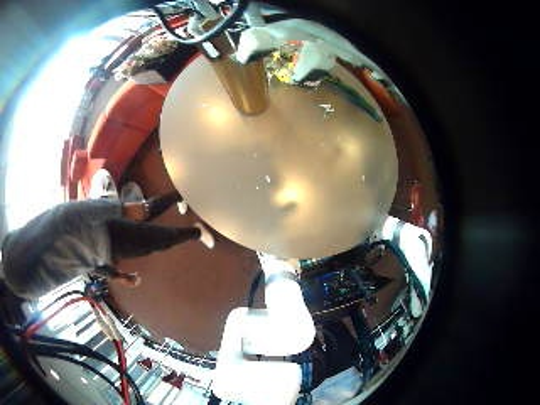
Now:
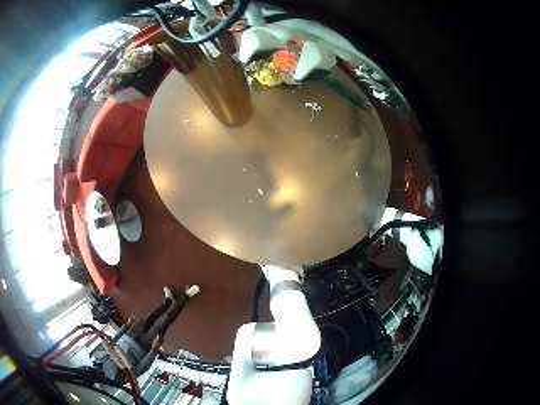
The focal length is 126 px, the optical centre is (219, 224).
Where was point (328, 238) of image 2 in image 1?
[328, 236]
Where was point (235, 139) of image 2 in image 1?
[250, 129]
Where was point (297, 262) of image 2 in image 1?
[297, 256]
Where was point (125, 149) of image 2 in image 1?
[138, 132]
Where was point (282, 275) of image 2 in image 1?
[280, 266]
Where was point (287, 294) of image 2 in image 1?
[283, 283]
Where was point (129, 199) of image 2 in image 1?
[135, 182]
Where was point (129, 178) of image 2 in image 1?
[138, 160]
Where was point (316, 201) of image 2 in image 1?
[320, 198]
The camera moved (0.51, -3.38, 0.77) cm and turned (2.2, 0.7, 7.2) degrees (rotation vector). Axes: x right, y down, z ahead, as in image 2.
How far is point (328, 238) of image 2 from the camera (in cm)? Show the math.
Match in image 1: (328, 236)
Lens distortion: too large to triangulate
Estimated depth ~ 28.4 cm
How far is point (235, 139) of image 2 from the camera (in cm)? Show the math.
Match in image 1: (250, 129)
Lens distortion: too large to triangulate
Estimated depth ~ 28.9 cm
